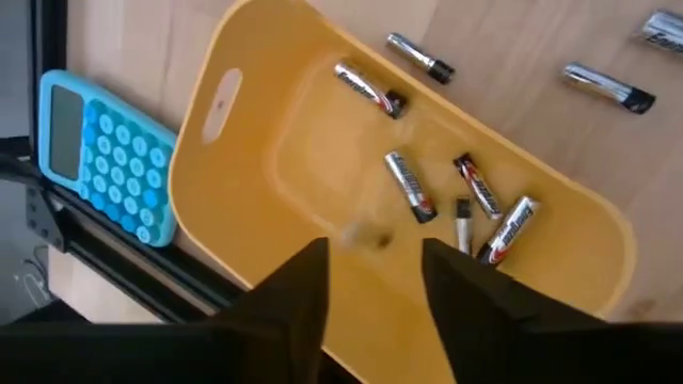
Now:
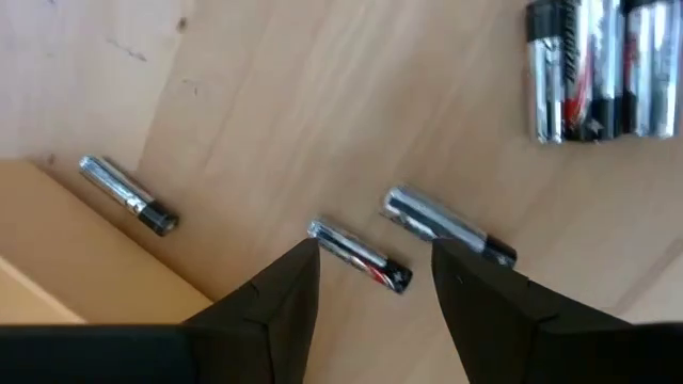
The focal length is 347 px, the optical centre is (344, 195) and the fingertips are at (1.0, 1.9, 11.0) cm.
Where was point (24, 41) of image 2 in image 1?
out of view
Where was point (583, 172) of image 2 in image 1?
out of view
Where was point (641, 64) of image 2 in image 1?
out of view
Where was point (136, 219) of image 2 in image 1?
[425, 73]
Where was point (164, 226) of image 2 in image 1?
[448, 76]
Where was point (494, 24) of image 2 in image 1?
out of view
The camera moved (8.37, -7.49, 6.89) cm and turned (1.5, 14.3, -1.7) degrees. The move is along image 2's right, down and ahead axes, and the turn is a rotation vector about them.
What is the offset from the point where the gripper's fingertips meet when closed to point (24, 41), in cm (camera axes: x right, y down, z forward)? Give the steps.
Same point in image 1: out of view, so can't triangulate
Depth ~ 13.7 cm
Right of the camera ~ -12.8 cm
Down from the camera ~ -6.2 cm
From the fingertips = (right, down, depth) - fingertips = (-12.8, -6.2, 13.7) - (1.0, 1.9, 11.0) = (-13.8, -8.1, 2.7) cm
Between the fingers? no
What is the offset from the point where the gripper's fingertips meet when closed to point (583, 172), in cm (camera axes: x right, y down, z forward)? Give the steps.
Same point in image 1: out of view, so can't triangulate
Depth ~ 11.8 cm
Right of the camera = (x - centre x) * depth / focal length = (583 - 344) * 11.8 / 347 = 8.1 cm
Down from the camera = (y - centre y) * depth / focal length = (172 - 195) * 11.8 / 347 = -0.8 cm
From the fingertips = (right, down, depth) - fingertips = (8.1, -0.8, 11.8) - (1.0, 1.9, 11.0) = (7.1, -2.7, 0.8) cm
Between the fingers? no
